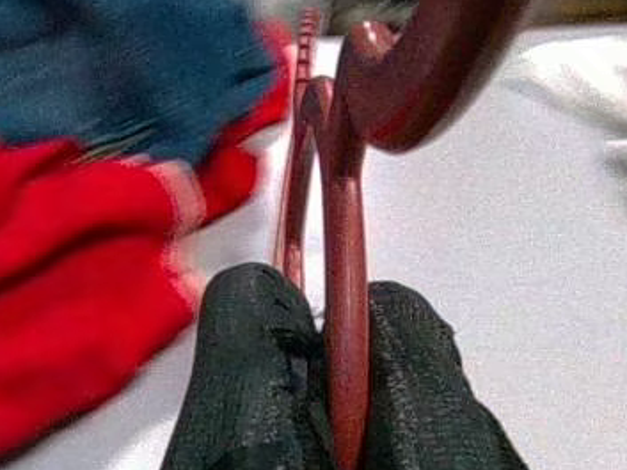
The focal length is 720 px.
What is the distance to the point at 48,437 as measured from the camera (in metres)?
0.290

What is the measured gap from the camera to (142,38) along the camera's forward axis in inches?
15.18

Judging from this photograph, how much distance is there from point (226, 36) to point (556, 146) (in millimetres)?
247

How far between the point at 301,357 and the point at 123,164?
0.304m

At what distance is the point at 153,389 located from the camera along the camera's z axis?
313 millimetres

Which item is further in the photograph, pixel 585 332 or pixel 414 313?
pixel 585 332

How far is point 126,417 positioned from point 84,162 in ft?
0.503

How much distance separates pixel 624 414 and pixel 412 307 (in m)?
0.251

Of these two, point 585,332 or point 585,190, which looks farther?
point 585,190

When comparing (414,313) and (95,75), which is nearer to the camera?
(414,313)

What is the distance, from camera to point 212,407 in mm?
64

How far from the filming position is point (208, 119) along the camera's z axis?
1.331 feet

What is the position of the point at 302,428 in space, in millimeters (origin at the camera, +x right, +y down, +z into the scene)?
(-1, 17, 62)

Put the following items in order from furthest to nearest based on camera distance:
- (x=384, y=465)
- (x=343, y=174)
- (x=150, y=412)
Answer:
1. (x=150, y=412)
2. (x=343, y=174)
3. (x=384, y=465)

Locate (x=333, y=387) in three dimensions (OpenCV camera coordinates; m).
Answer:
(0.002, 0.015, 0.069)

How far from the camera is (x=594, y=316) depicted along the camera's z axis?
34.7 cm

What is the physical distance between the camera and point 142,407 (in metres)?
0.305

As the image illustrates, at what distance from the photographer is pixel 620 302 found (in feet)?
1.166

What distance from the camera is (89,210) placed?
0.317 m

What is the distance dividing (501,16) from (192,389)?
43 mm

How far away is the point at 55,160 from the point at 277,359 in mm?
341

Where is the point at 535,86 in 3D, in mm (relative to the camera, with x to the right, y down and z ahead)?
(179, -120, 593)

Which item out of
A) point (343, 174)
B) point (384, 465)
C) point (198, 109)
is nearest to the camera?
point (384, 465)
